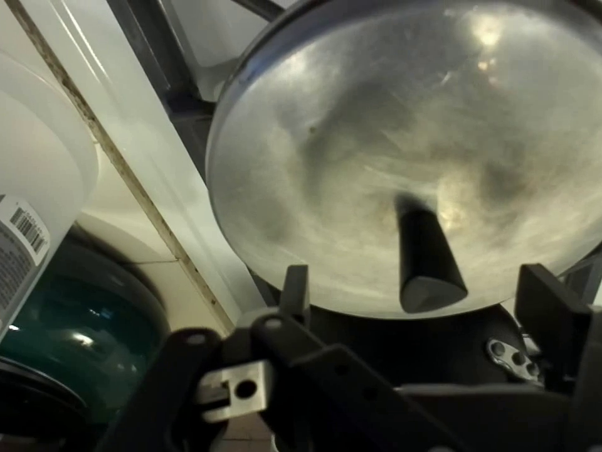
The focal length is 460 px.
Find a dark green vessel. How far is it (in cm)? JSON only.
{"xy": [89, 332], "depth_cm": 31.7}
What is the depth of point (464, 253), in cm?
17.6
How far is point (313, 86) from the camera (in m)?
0.132
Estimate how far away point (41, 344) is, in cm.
30.1
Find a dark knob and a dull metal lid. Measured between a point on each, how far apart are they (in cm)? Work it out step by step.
Dark knob: at (427, 257), depth ≈ 14.4 cm
Dull metal lid: at (352, 150), depth ≈ 14.5 cm
Gap in the image plane ≈ 4.1 cm
Depth gap = 14.5 - 14.4 = 0.1 cm
Distance = √(gap in the image plane² + depth gap²) = √(4.1² + 0.1²) = 4.1 cm
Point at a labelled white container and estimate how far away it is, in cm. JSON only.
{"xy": [1, 144], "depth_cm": 21.8}
